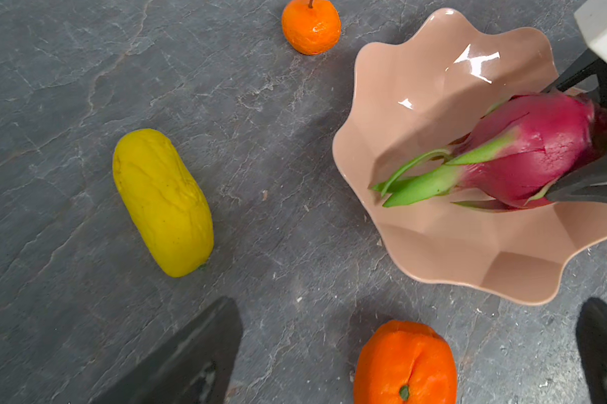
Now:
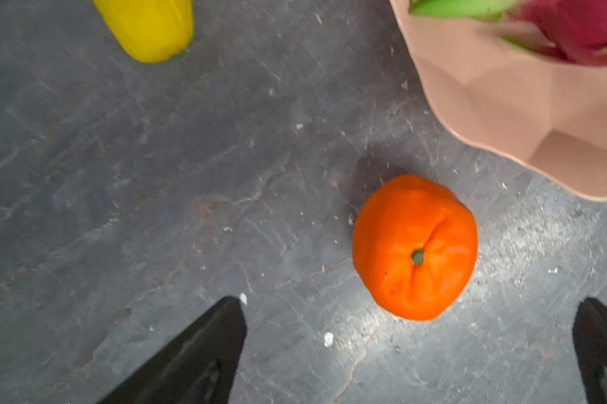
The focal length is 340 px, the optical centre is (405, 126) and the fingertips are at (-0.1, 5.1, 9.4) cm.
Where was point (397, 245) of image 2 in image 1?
[386, 386]
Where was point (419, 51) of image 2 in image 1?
[380, 218]
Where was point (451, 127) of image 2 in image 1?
[410, 273]
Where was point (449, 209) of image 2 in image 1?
[424, 342]
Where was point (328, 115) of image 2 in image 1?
[321, 284]
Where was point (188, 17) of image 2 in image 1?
[210, 234]
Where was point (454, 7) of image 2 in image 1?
[413, 196]
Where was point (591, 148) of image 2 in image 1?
[532, 260]
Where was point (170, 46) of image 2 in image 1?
[198, 259]
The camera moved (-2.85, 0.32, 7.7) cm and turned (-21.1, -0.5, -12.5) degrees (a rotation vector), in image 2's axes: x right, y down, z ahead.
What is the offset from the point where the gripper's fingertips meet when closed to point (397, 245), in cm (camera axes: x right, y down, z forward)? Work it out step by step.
In image 1: (386, 386)
Lens distortion: small, but non-square pixels can throw off triangulation
Estimated depth ≈ 17.0 cm
Right of the camera ≈ -0.4 cm
Down from the camera ≈ 5.6 cm
From the fingertips = (right, down, depth) - fingertips = (-0.4, 5.6, 17.0) - (-0.1, 5.1, 9.4) = (-0.3, 0.5, 7.6) cm
Between the fingers? no
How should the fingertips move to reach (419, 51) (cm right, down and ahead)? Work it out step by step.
In image 1: (380, 218)
Lens distortion: small
Corrected for the turn = (380, 218) rotated by (21.1, 0.5, 12.5) degrees = (378, 84)
Shift in x = 378 - 419 = -41 px
Pixels from centre = 378 - 405 = -27 px
Depth = (focal length × move right - pixels from centre × move ahead) / shift = (340 × (-2.85) - (-27) × 7.7) / (-41) = (-969 - (-207.9)) / (-41) = -761.1 / (-41) = 18.6 cm
Right of the camera ≈ 0.8 cm
Down from the camera ≈ -3.8 cm
From the fingertips = (right, down, depth) - fingertips = (0.8, -3.8, 18.6) - (-0.1, 5.1, 9.4) = (0.9, -8.9, 9.2) cm
Between the fingers? no
